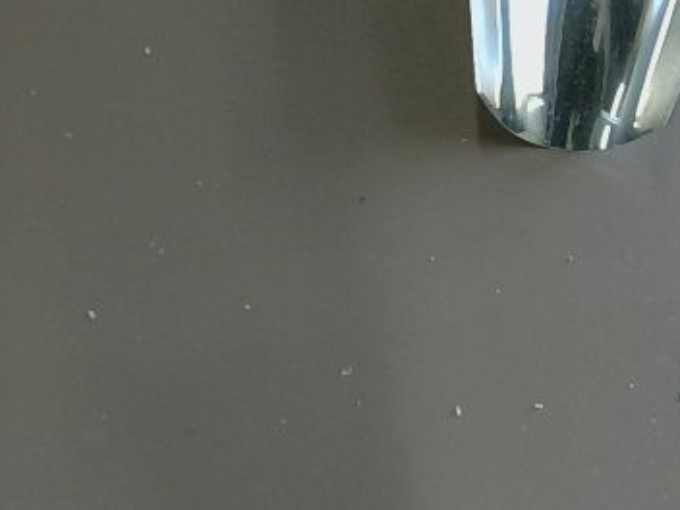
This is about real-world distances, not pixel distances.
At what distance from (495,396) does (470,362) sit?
0.01 m

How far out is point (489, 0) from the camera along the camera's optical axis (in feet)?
0.97

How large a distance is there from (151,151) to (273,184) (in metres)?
0.05

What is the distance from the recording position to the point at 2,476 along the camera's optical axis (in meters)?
0.35

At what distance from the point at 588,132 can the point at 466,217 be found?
5.4cm

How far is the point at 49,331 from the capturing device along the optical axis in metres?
0.34

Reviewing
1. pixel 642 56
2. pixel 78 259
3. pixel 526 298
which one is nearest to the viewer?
pixel 642 56

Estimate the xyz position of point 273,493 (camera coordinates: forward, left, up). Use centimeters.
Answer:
(33.5, 2.3, -8.6)

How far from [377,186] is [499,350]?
0.07 metres

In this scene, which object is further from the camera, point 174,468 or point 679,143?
point 174,468

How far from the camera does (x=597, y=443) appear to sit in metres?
0.32

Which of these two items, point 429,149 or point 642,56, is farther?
point 429,149

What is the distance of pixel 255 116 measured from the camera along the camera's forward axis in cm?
33.4

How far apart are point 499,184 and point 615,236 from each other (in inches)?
1.82

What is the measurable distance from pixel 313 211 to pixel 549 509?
13.7 cm

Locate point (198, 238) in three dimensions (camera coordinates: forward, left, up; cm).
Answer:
(33.8, 5.2, 0.6)

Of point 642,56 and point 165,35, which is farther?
point 165,35

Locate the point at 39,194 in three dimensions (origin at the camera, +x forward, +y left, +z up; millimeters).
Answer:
(345, 110, 23)

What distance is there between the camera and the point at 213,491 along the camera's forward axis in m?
0.34

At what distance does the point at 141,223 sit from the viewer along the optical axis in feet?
1.12

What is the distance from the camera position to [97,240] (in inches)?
13.49

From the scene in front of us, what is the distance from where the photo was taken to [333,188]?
1.084 feet

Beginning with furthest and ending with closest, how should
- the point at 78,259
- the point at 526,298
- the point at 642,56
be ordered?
the point at 78,259, the point at 526,298, the point at 642,56
